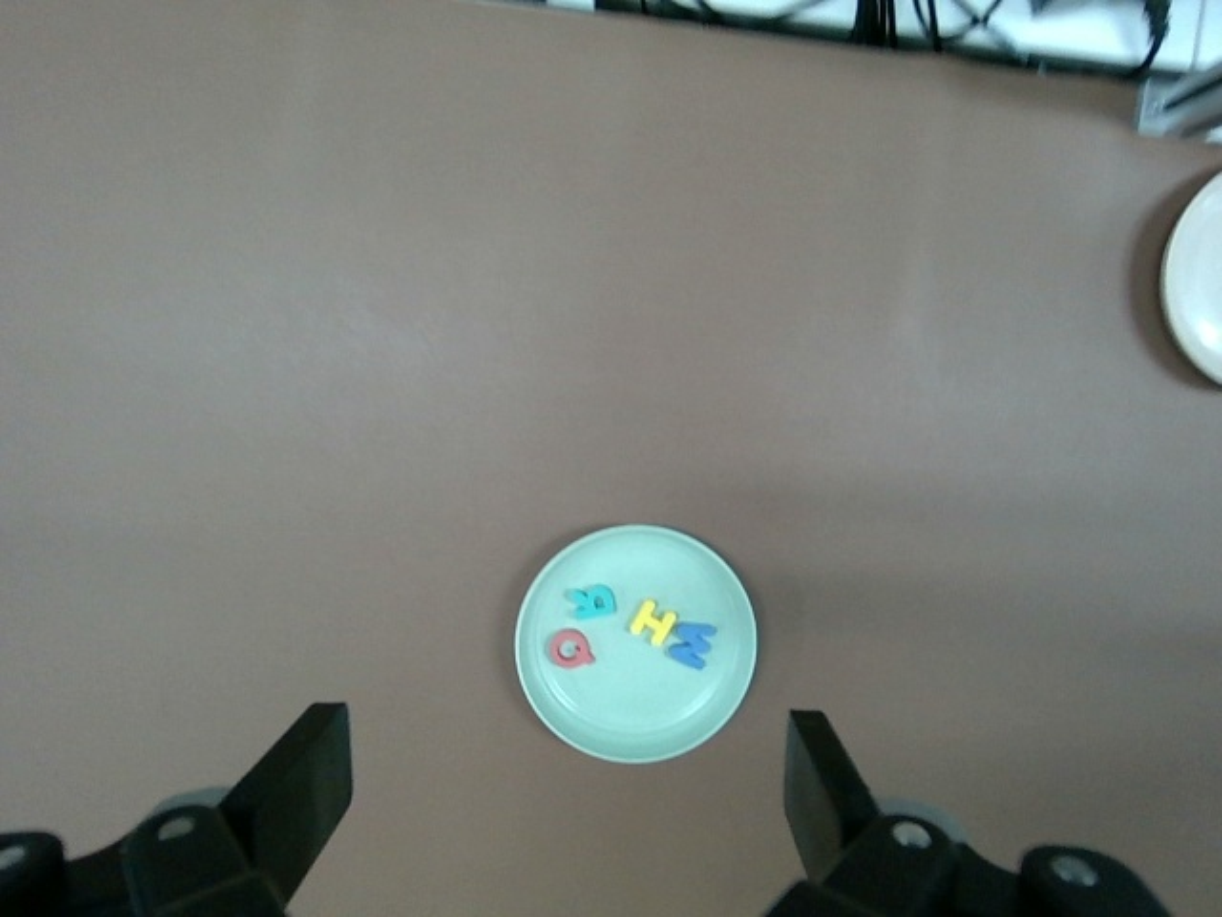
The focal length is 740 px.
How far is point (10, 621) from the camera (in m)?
0.599
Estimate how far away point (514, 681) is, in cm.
63.0
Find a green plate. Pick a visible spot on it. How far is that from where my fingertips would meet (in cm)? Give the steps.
Where the fingertips would meet: at (570, 746), depth ~ 16.4 cm
Green plate: at (581, 721), depth ~ 62.5 cm
Ahead = object depth - fingertip depth = 62.5 - 16.4 = 46.1 cm
Right of the fingertips ~ -2.0 cm
Down from the fingertips ~ 15.3 cm
Straight-line distance = sqrt(ahead**2 + right**2 + down**2) = sqrt(46.1**2 + (-2.0)**2 + 15.3**2) = 48.6 cm
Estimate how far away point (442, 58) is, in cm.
59.2
